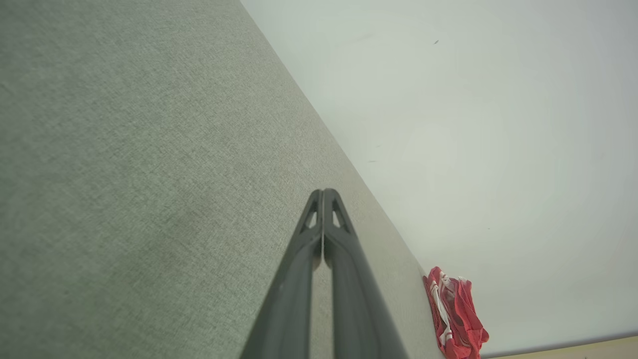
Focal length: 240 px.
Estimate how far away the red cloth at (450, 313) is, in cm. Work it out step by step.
Physical size: about 9.0 cm
Endpoints: (433, 318), (474, 308)
Size in the image = sqrt((474 - 433)^2 + (318 - 308)^2) = 42 px
Distance = focal length * physical size / size in the image = 240 * 9.0 / 42 = 51.4 cm
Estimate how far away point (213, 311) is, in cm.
15.3
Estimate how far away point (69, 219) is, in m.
0.112
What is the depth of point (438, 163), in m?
0.633
